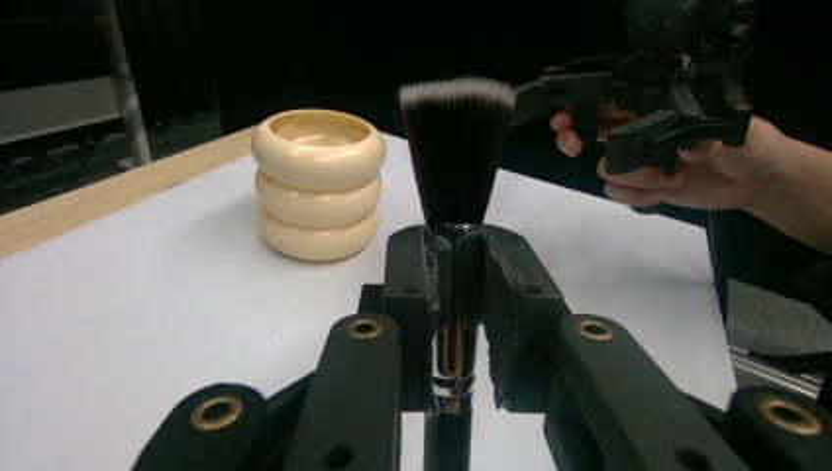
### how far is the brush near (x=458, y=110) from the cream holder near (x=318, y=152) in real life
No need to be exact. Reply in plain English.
The cream holder near (x=318, y=152) and the brush near (x=458, y=110) sit about 9in from each other.

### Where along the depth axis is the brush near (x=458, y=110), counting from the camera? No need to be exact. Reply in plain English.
The distance from the camera to the brush near (x=458, y=110) is 3in.

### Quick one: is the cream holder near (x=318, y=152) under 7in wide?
Yep.

